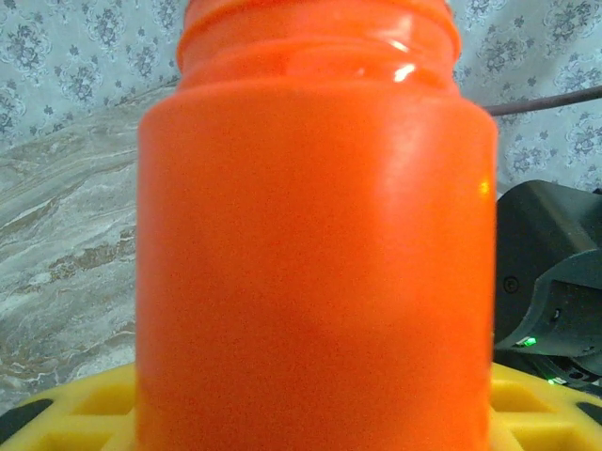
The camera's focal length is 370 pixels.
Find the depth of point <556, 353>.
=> 15.2cm
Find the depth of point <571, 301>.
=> 13.4cm
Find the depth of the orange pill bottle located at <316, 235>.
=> 4.4cm
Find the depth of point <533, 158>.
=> 59.8cm
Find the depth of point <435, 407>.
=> 4.6cm
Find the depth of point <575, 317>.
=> 13.8cm
